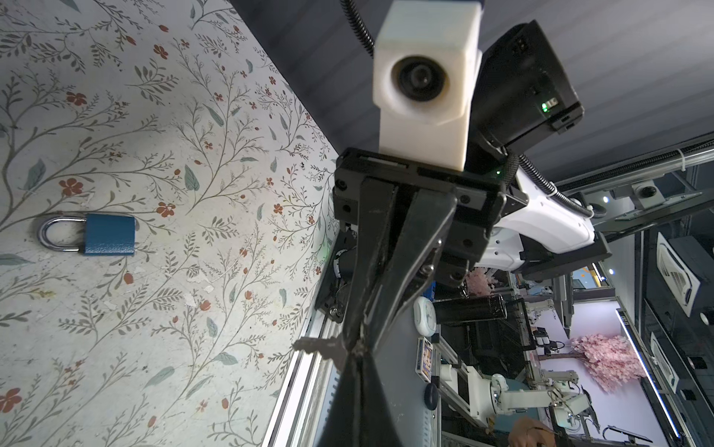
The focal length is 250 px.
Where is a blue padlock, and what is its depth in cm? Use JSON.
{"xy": [108, 230], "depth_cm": 23.8}
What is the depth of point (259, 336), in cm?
34.8
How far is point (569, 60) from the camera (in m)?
0.459
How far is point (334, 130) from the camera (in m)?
0.648
